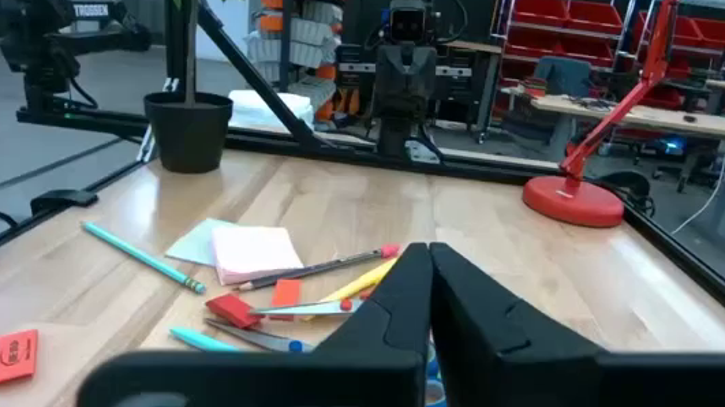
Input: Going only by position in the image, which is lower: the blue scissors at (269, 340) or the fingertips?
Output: the blue scissors at (269, 340)
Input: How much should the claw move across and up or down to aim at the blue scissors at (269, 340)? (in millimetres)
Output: left by 96, down by 170
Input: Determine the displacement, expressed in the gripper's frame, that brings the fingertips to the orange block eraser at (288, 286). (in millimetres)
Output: left by 95, down by 168, forward by 240
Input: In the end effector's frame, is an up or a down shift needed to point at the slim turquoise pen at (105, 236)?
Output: down
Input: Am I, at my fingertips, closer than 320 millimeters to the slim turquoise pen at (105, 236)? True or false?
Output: false
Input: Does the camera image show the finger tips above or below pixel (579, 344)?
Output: above
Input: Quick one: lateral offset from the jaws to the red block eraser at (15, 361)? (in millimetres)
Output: left by 246
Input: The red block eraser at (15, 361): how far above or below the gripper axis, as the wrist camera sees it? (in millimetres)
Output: down by 148
